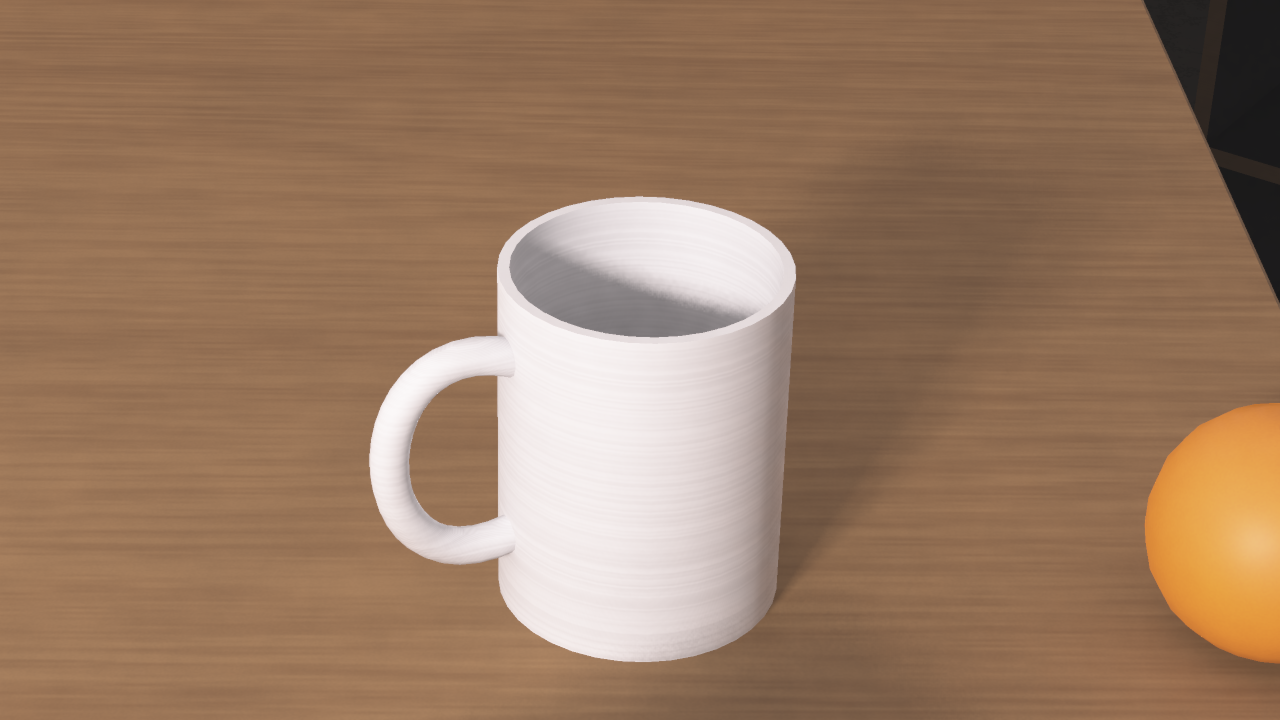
In camera coordinates, pixel (622, 616) has a depth of 689 mm.
Measured from the camera, pixel (1161, 438) is 794 mm away.
In camera coordinates, the mug at pixel (621, 428) has a depth of 660 mm.
The mug at pixel (621, 428) and pixel (797, 287) are 217 mm apart.
Measured from the camera, pixel (797, 287) is 866 mm away.
When pixel (525, 214) and pixel (763, 291) are compared by distance to the camera, the closer is pixel (763, 291).
The depth of pixel (1019, 339) is 841 mm.
